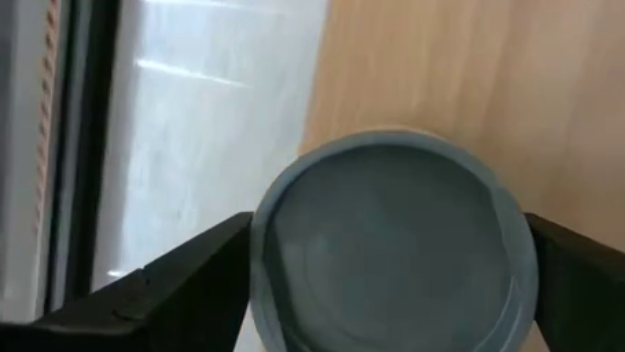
**Is point 162,65 in excess of 11 cm from the lens? (yes/no)**
Yes.

**Looking at this photo, what's the depth of point 606,162 (cm)? Tell me briefly.**
Point 606,162 sits about 13.2 cm away.

**depth of point 599,113
Answer in cm. Tell me briefly.**
It's roughly 13.0 cm from the lens.

**Which object, point 43,190 or point 278,66, has more distance to the camera? Tell me briefly.**
Point 43,190 is the more distant one.

**What's the depth to point 455,50 (cm)? Tell me briefly.**
Approximately 14.0 cm.

**Would you say point 484,204 lies more than 5 cm from where the camera is? (yes/no)**
Yes.

**If I drew a straight line from point 455,50 to point 484,204, how long would it be (cm)? Tell me briefly.**
They're about 6.5 cm apart.

**what's the real distance point 43,190 to point 606,162
Answer in cm. Tell me briefly.**
26.1 cm

